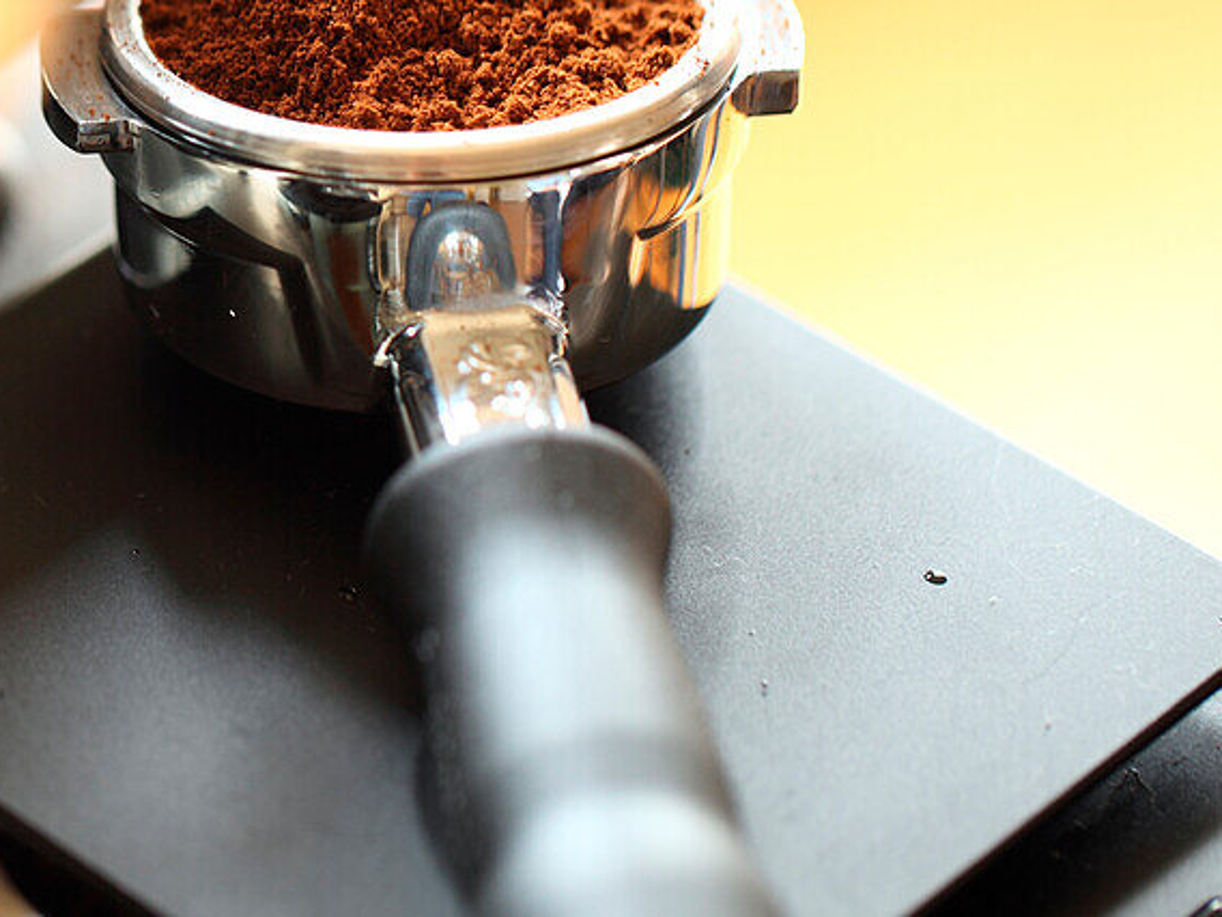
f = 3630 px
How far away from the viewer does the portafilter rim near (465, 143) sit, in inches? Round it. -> Roughly 16 in
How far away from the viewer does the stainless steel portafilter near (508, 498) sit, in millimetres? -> Roughly 374 mm
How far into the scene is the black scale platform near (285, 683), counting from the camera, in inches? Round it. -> Roughly 15 in
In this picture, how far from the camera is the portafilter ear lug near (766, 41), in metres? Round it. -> Roughly 0.42 m
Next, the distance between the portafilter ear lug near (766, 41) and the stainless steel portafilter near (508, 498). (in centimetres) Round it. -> Roughly 8 cm
